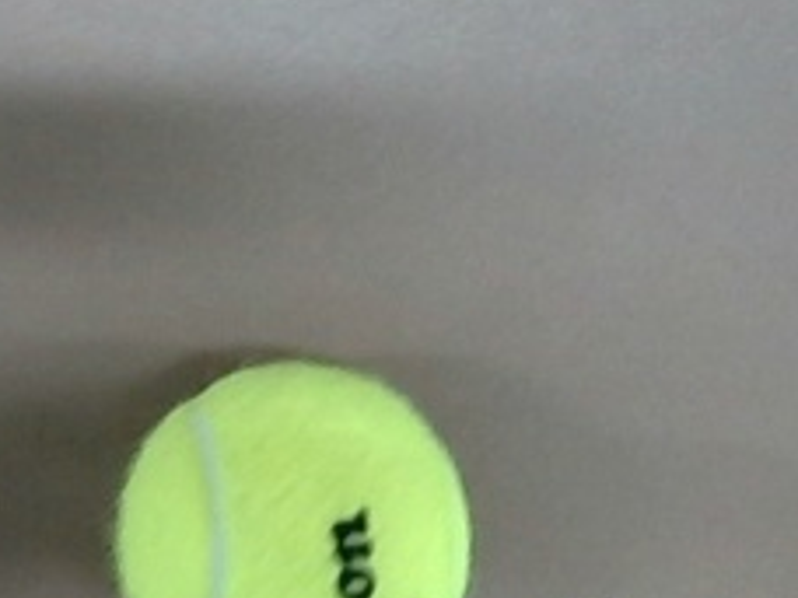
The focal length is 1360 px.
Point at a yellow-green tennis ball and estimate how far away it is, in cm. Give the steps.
Position in the image: (292, 512)
Edges: (117, 543), (467, 543)
Size in pixels = 467 - 117 = 350 px
True size ≈ 6.7 cm
Depth = focal length * true size / size in pixels = 1360 * 6.7 / 350 = 26.0 cm
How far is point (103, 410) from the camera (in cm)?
29.4
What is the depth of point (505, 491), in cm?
29.9
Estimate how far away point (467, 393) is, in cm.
29.6
